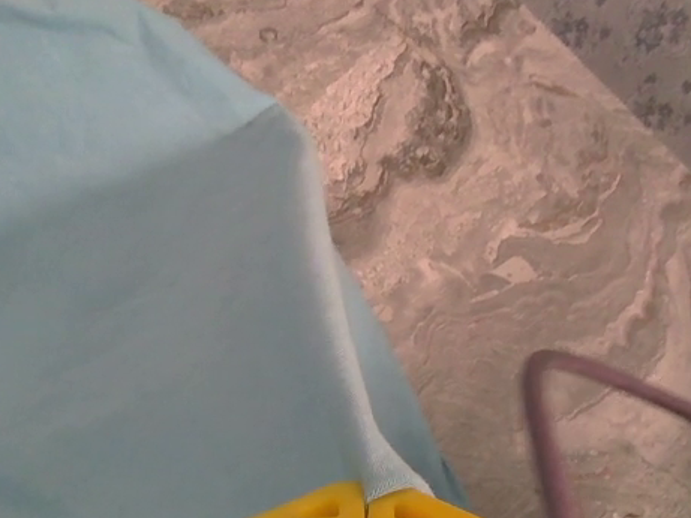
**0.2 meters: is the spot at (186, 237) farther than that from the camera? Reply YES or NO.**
YES

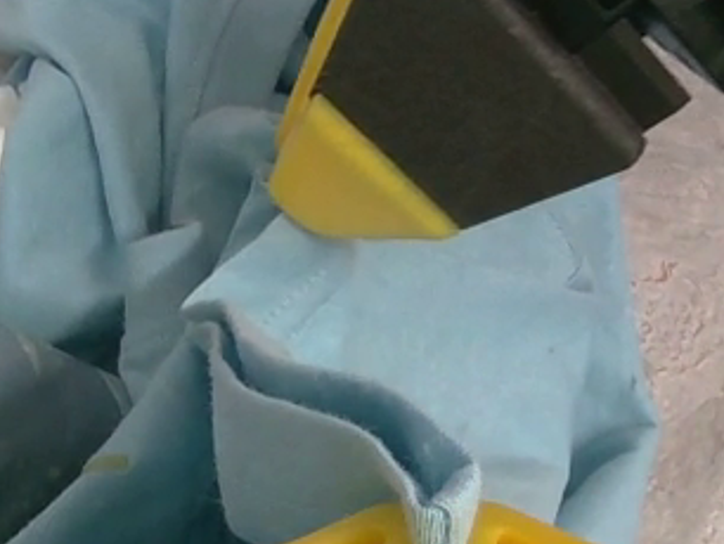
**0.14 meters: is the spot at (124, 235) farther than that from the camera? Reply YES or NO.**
YES

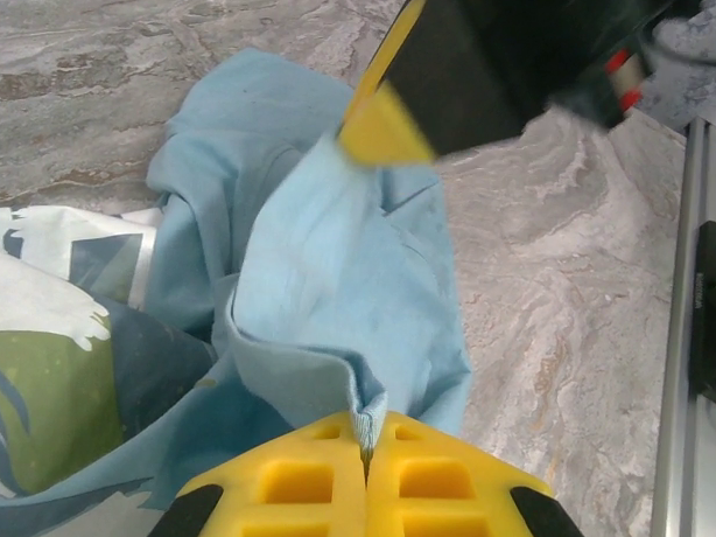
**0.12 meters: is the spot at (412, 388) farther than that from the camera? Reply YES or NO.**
YES

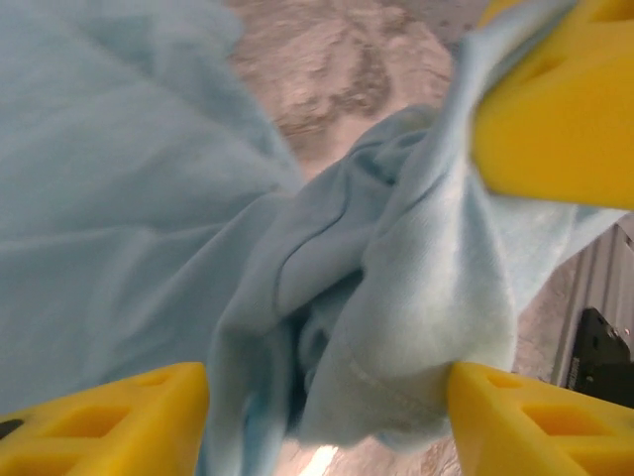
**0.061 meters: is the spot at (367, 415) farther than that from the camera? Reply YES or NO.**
YES

